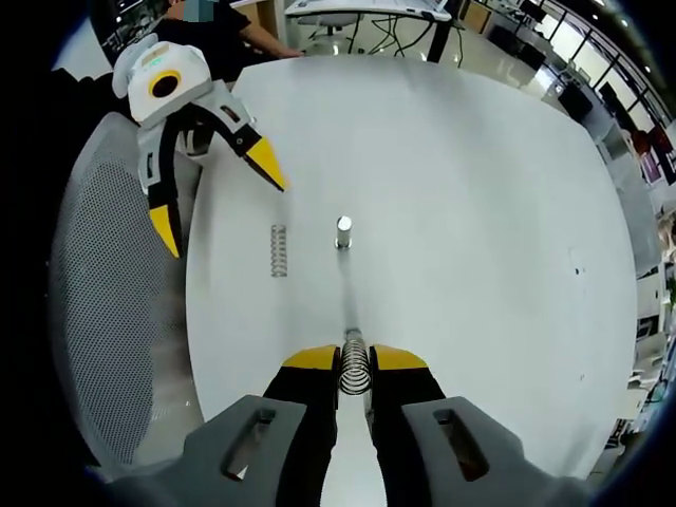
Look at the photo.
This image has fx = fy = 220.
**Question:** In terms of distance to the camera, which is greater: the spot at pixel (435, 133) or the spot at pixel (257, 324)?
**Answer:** the spot at pixel (435, 133)

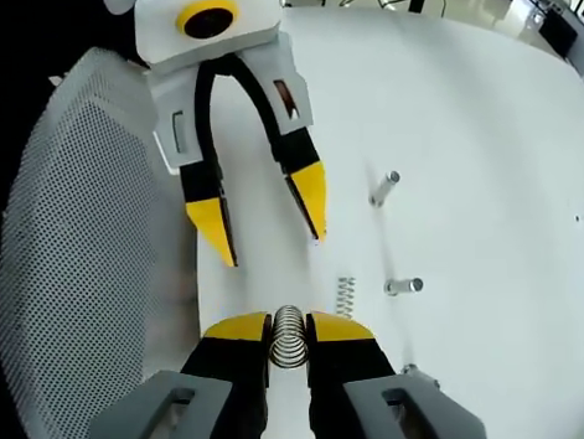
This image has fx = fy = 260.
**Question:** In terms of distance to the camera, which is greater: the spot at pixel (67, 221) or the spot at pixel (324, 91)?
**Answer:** the spot at pixel (324, 91)

